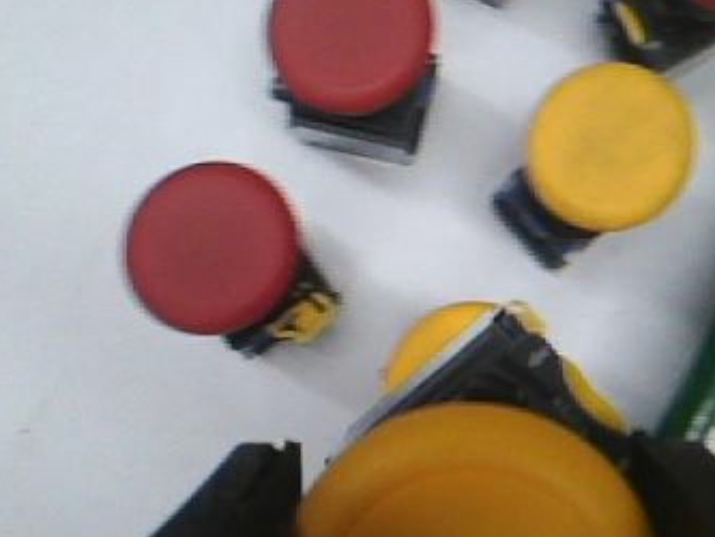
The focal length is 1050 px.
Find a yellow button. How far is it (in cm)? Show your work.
Pixel: (610, 136)
Edge pixels: (610, 63), (610, 230)
Span in the image = 230 - 63 = 167 px
Actual span: about 3.7 cm
Depth = focal length * actual span / span in the image = 1050 * 3.7 / 167 = 23.3 cm
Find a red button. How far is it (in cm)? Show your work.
Pixel: (353, 7)
Edge pixels: (269, 28), (430, 28)
Span in the image = 430 - 269 = 161 px
Actual span: about 3.6 cm
Depth = focal length * actual span / span in the image = 1050 * 3.6 / 161 = 23.5 cm
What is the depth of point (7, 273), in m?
0.300
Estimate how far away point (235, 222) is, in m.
0.228
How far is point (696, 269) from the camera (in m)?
0.304
